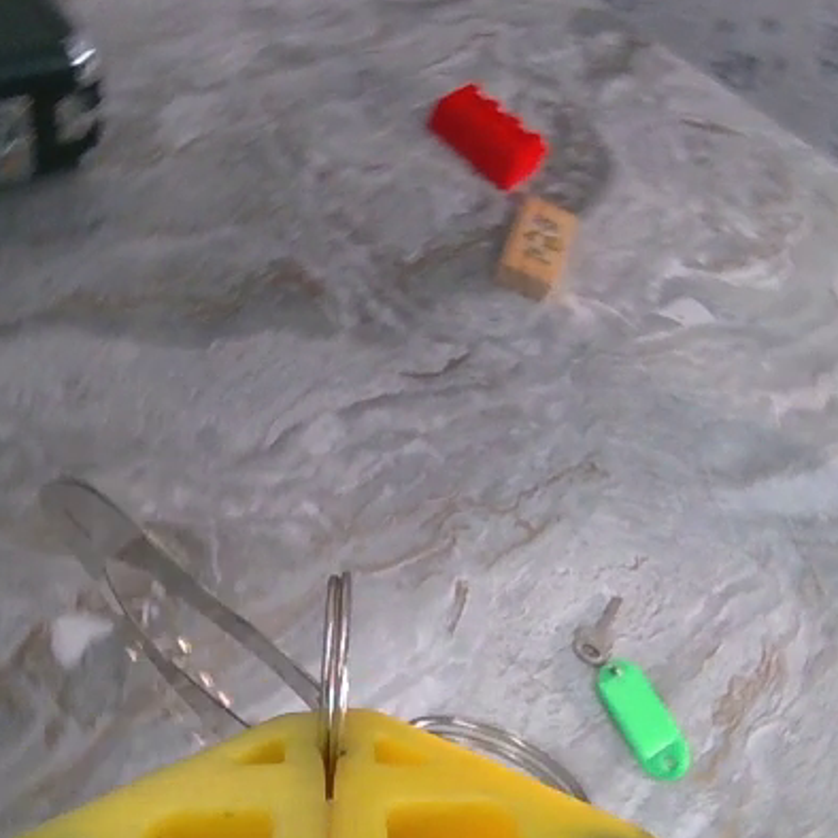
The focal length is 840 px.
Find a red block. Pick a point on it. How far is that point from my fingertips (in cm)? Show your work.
Where the fingertips would meet: at (324, 760), depth ≈ 9.3 cm
Red block: at (507, 152), depth ≈ 46.6 cm
Forward = object depth - fingertip depth = 46.6 - 9.3 = 37.3 cm
Right of the fingertips ≈ 10.8 cm
Down from the fingertips ≈ -20.0 cm
Straight-line distance = √(forward² + right² + down²) = √(37.3² + 10.8² + (-20.0)²) = 43.7 cm
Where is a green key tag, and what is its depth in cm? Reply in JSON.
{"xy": [639, 715], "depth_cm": 32.6}
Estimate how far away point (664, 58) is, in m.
0.59
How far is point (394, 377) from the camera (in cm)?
39.1
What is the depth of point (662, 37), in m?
0.64
